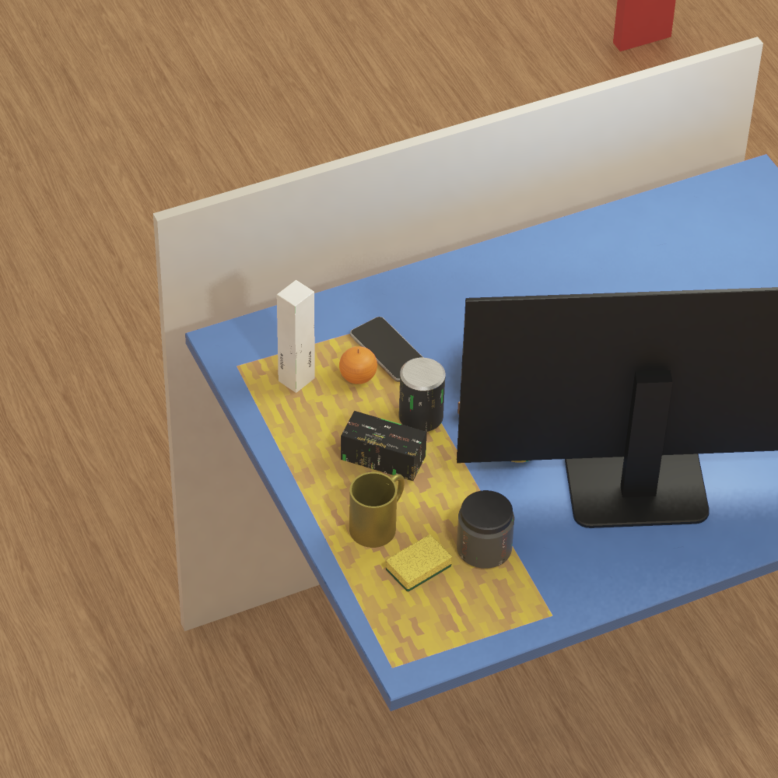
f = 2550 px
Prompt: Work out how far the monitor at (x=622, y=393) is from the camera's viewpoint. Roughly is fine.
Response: Around 13 ft.

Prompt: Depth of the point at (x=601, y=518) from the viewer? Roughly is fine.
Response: 13 ft or so.

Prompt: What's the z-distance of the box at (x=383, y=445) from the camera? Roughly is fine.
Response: I'd say 13 ft.

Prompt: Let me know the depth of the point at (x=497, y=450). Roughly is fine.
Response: Somewhere near 13 ft.

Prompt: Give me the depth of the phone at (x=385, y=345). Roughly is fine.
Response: Depth: 14 ft.

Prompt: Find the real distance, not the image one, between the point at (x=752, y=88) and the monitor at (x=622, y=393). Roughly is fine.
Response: Approximately 3 ft.

